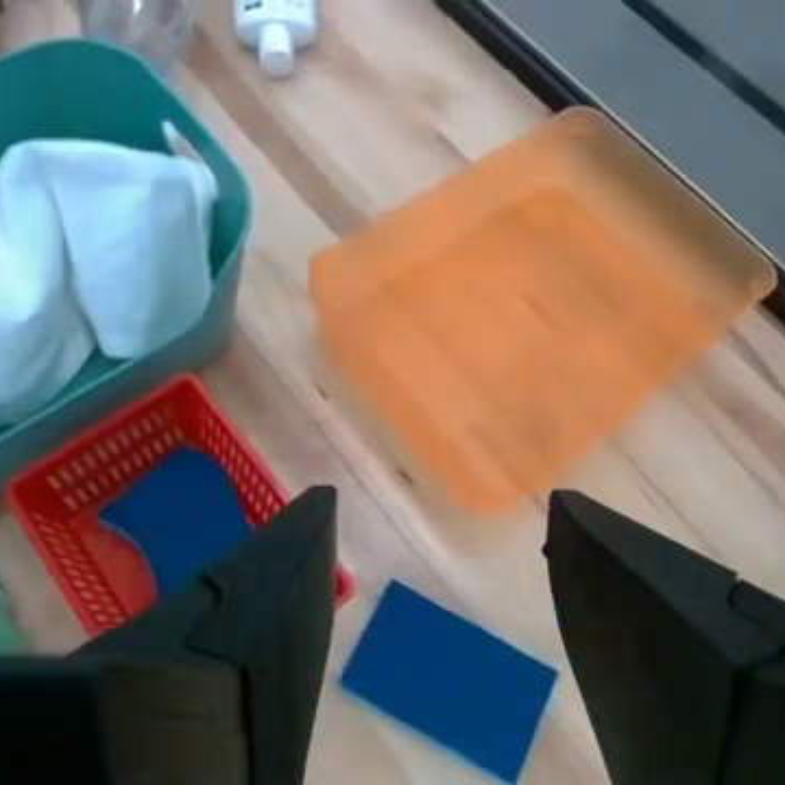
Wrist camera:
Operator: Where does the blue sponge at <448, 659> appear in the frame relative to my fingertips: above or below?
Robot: below
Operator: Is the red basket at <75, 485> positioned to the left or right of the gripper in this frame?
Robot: left
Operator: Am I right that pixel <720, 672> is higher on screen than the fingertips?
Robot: no
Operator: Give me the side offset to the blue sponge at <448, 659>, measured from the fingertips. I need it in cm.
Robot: right: 2.7 cm
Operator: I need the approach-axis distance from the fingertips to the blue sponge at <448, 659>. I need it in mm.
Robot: approx. 216 mm
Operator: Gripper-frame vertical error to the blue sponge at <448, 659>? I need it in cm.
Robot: down: 21.5 cm
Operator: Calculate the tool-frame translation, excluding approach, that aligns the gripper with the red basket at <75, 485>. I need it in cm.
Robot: left: 17.7 cm, down: 12.8 cm
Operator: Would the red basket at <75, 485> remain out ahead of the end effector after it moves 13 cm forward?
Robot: yes
